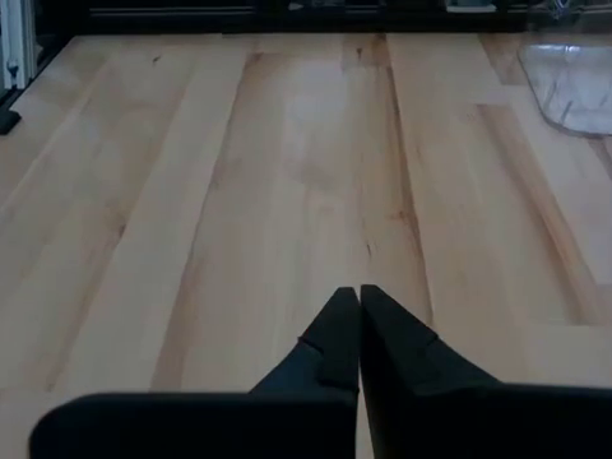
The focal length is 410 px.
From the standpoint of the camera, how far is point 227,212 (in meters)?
0.270

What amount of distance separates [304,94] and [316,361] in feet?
1.060

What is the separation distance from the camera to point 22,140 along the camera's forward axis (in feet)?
1.077

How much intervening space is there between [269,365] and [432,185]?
0.162m

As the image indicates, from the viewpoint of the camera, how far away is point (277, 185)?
0.284 m

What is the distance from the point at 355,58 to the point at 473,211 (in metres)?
0.212

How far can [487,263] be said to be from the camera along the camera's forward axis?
23.7cm

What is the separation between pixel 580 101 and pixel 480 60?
0.096 metres

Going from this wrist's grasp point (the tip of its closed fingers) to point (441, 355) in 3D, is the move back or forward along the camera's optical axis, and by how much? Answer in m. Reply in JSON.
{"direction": "back", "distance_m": 0.043}

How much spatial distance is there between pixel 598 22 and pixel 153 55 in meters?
0.455

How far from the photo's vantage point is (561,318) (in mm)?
214

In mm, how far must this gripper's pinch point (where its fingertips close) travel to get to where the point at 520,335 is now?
144

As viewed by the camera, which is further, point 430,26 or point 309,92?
point 430,26

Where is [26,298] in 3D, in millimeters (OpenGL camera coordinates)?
(-158, -39, -231)

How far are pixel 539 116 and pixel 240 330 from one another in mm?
287

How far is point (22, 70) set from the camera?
0.380m

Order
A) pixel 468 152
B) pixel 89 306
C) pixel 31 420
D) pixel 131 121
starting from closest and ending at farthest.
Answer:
pixel 31 420 < pixel 89 306 < pixel 468 152 < pixel 131 121

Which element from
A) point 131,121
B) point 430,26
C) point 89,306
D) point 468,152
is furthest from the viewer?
point 430,26

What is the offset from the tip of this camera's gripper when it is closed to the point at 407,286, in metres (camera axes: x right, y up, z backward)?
(0.046, -0.012, -0.120)

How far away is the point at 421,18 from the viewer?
42.2 cm

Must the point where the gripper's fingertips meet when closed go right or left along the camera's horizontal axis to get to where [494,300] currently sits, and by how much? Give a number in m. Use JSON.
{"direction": "right", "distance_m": 0.091}

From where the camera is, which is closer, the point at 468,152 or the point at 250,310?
the point at 250,310

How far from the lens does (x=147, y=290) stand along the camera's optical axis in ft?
0.762

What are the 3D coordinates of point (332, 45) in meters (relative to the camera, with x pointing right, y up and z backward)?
(0.026, 0.186, -0.416)

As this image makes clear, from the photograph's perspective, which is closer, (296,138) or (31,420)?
(31,420)

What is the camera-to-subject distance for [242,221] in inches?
10.40

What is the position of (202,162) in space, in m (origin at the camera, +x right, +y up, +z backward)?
(-0.076, 0.049, -0.303)
